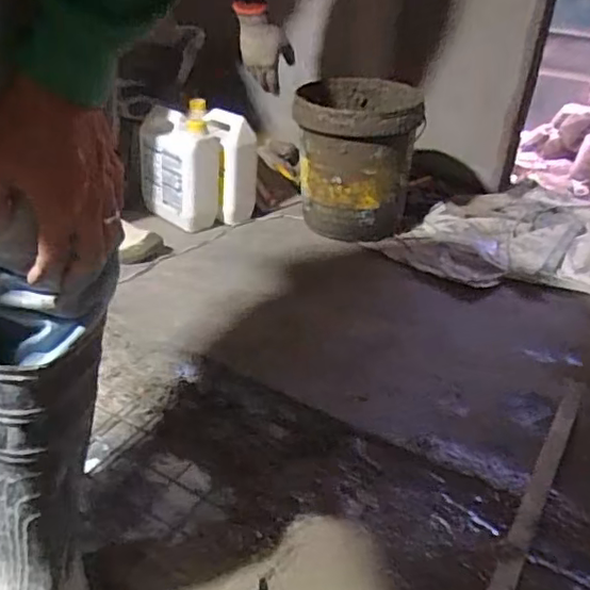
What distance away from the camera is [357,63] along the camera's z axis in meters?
1.685

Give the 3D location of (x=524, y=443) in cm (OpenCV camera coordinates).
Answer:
(36.8, 23.8, 100.9)

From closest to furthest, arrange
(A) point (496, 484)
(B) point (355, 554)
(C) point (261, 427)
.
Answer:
(B) point (355, 554) < (A) point (496, 484) < (C) point (261, 427)

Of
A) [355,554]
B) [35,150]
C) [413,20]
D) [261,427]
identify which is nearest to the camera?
[35,150]

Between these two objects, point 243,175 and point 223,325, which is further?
point 243,175

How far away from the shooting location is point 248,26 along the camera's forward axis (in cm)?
135.3

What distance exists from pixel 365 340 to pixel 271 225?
446 millimetres

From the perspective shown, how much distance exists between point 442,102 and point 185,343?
1.093 meters

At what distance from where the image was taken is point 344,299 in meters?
1.453

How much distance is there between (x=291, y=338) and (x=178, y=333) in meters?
0.265

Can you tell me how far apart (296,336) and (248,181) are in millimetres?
428

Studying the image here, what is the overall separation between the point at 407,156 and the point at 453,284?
1.065ft

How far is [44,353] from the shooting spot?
549 millimetres

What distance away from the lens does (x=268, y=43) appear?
1.365m

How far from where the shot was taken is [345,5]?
1633mm

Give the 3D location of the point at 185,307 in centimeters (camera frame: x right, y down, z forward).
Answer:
(-22.3, 2.5, 128.2)

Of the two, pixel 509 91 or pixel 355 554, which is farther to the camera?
pixel 509 91

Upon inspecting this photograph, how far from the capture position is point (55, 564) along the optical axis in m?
0.625

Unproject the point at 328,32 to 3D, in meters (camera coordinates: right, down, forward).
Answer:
(0.088, -0.685, 1.641)

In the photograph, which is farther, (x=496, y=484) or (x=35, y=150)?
(x=496, y=484)

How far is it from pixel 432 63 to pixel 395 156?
429 millimetres

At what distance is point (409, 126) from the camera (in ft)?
4.811

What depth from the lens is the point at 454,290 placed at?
1.423 metres
